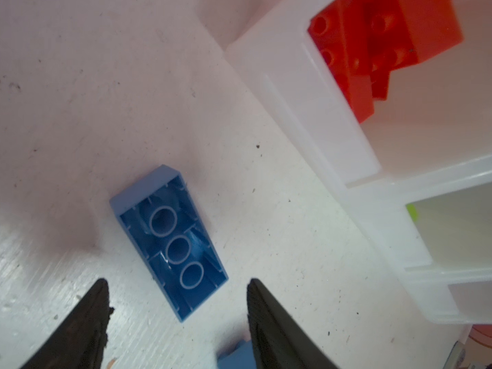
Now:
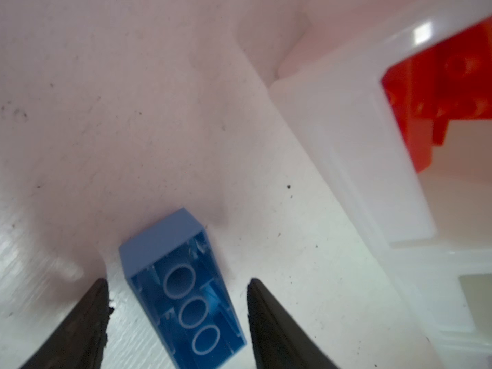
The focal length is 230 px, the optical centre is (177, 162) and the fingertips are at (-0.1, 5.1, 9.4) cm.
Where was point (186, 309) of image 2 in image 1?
[171, 246]
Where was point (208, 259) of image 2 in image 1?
[188, 204]
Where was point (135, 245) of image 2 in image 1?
[123, 196]
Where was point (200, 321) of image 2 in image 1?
[185, 258]
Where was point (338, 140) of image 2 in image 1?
[285, 90]
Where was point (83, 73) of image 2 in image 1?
[66, 50]
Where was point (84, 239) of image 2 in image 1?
[78, 196]
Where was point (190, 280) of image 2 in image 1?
[172, 221]
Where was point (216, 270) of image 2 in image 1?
[196, 214]
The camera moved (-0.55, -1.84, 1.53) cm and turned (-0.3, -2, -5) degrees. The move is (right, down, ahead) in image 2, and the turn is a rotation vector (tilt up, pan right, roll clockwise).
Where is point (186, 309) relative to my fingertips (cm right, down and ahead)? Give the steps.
Match in image 1: (171, 246)
Lens distortion: small
Corrected for the turn = (171, 246) rotated by (0.3, 2, 5) degrees = (172, 244)
Parallax in y = 244 - 309 = -65 px
Pixels from centre = 244 - 162 = 82 px
Depth = (focal length * move down - pixels from centre * move ahead) / parallax = (230 * (-1.84) - 82 * 1.53) / (-65) = (-423.2 - 125.46) / (-65) = -548.66 / (-65) = 8.4 cm
Right of the camera: about 0.3 cm
Down from the camera: about 5.0 cm
Offset = (right, down, depth) - fingertips = (0.3, 5.0, 8.4) - (-0.1, 5.1, 9.4) = (0.4, -0.1, -1.0) cm
Is that point where the fingertips would close? yes
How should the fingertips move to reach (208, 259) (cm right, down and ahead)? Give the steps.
Match in image 1: (188, 204)
Lens distortion: small
Corrected for the turn = (188, 204) rotated by (0.3, 2, 5) degrees = (192, 204)
Parallax in y = 204 - 259 = -55 px
Pixels from centre = 204 - 162 = 42 px
Depth = (focal length * move down - pixels from centre * move ahead) / parallax = (230 * (-1.84) - 42 * 1.53) / (-55) = (-423.2 - 64.26) / (-55) = -487.46 / (-55) = 8.9 cm
Right of the camera: about 1.2 cm
Down from the camera: about 3.5 cm
Offset = (right, down, depth) - fingertips = (1.2, 3.5, 8.9) - (-0.1, 5.1, 9.4) = (1.3, -1.6, -0.5) cm
Is that point where the fingertips would close? maybe
